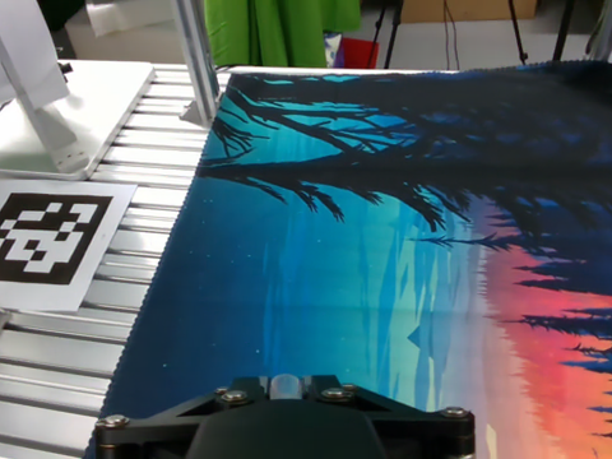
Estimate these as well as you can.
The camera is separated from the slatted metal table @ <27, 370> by 598 mm.
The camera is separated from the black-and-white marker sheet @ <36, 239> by 733 mm.
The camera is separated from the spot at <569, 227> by 675 mm.
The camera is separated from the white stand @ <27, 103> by 766 mm.
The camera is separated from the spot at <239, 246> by 694 mm.
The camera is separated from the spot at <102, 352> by 607 mm.
